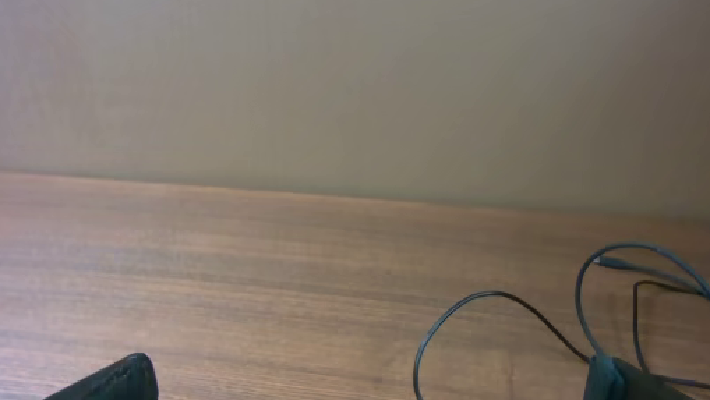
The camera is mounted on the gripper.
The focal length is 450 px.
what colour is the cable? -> black
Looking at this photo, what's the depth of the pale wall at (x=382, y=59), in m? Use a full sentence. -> The estimated depth of the pale wall at (x=382, y=59) from the camera is 0.574 metres.
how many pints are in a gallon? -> eight pints
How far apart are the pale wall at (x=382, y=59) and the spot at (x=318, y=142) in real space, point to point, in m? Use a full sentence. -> The distance of the pale wall at (x=382, y=59) from the spot at (x=318, y=142) is about 0.144 metres.
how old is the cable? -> can't tell from the photo
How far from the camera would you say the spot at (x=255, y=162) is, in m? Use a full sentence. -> In this image, the depth of the spot at (x=255, y=162) is roughly 0.661 metres.
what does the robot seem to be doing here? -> it's not clear, but it may be about to handle the cable lying on the wooden surface.
